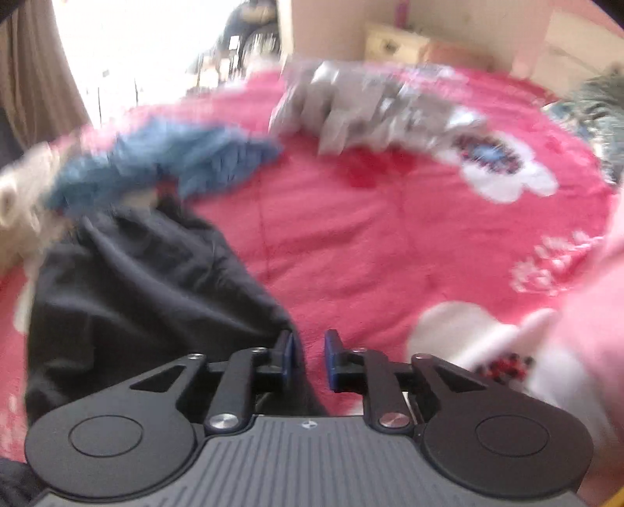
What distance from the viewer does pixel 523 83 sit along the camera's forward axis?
631mm

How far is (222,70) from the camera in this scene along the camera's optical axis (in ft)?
5.347

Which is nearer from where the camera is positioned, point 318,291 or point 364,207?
point 318,291

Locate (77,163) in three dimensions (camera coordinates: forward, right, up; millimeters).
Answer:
(334, -375, 168)

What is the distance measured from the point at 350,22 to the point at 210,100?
1.130 metres

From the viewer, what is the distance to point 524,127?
1.418ft

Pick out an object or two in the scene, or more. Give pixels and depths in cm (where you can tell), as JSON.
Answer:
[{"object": "blue garment", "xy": [171, 160], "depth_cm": 32.1}, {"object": "bedspread", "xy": [390, 242], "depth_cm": 25.8}, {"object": "dark garment", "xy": [148, 288]}, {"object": "grey-white garment", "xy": [351, 105], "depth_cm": 34.7}]

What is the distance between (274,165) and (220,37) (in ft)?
5.999

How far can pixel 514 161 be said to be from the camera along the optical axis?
34.9cm

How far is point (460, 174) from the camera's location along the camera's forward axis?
326mm

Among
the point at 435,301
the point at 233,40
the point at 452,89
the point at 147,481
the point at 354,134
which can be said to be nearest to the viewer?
the point at 147,481

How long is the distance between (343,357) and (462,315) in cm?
15.8

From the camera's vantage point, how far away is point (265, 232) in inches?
10.56

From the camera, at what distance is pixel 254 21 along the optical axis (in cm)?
128.3

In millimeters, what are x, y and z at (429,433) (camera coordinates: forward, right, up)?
(51, 25, -35)

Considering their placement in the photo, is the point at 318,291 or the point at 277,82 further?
the point at 277,82

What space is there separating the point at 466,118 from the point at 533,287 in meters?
0.338

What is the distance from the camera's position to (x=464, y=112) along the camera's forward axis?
420 millimetres
